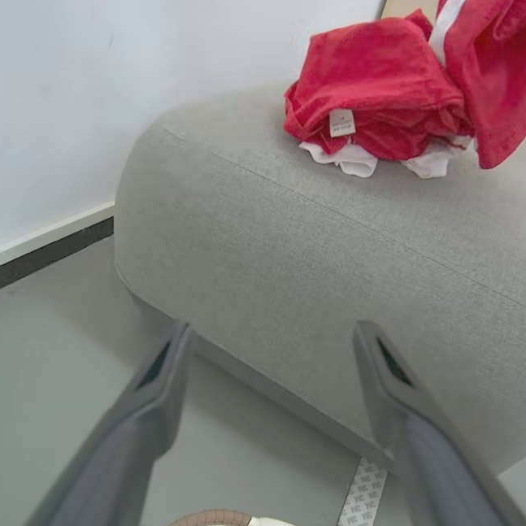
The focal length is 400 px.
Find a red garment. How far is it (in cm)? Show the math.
Pixel: (373, 75)
Opposite edges: (286, 114), (447, 76)
Size in the image = √((447 - 286)² + (114 - 76)²) = 165 px
Actual size ≈ 15.2 cm
Depth = focal length × actual size / size in the image = 400 × 15.2 / 165 = 36.8 cm
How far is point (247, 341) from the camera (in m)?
0.468
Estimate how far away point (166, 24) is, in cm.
64.1
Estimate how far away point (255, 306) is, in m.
0.433
